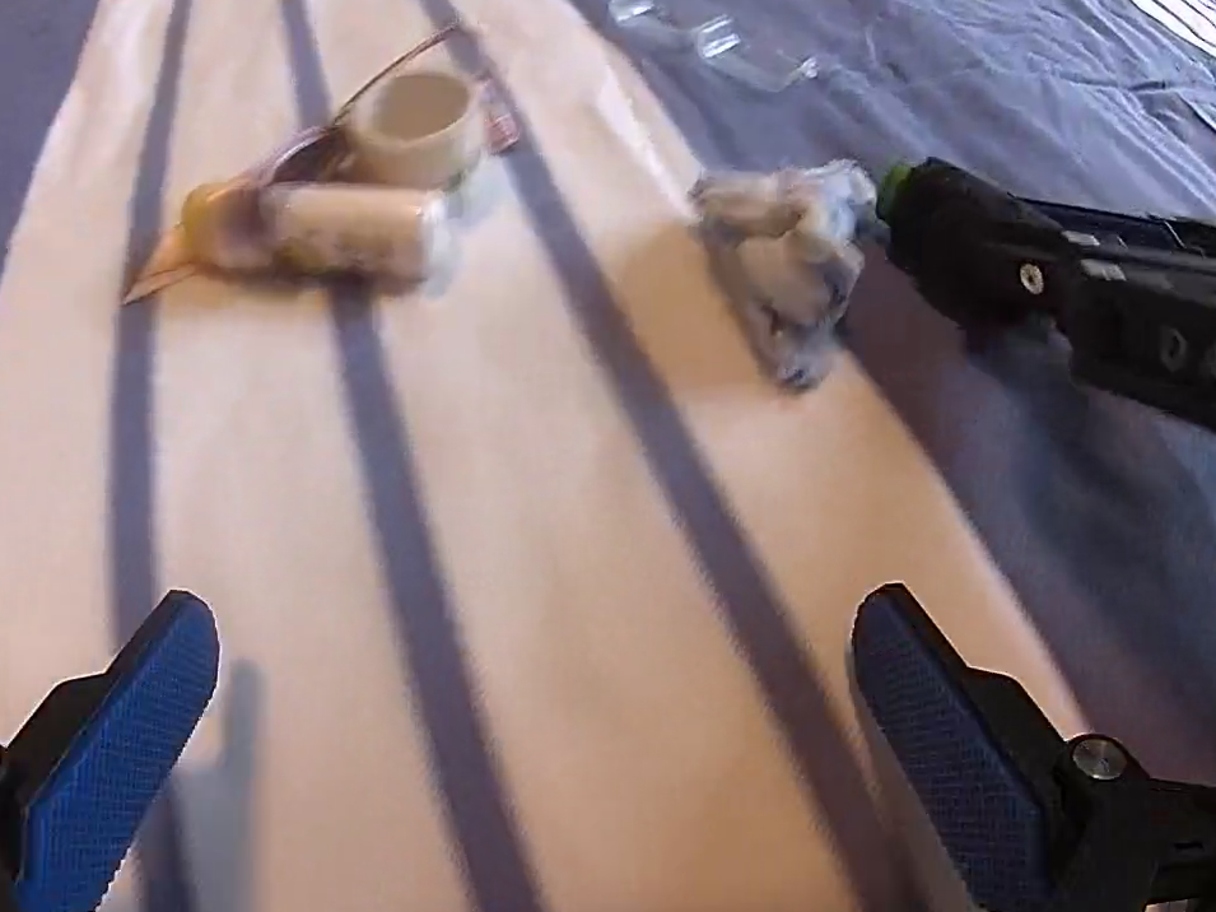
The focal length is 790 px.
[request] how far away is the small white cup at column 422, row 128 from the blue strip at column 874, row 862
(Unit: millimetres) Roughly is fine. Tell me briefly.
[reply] Roughly 177 millimeters.
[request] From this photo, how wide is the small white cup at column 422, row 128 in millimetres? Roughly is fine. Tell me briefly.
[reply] Just about 34 millimeters.
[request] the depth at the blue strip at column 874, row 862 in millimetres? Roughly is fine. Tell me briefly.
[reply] I'd say 95 millimeters.
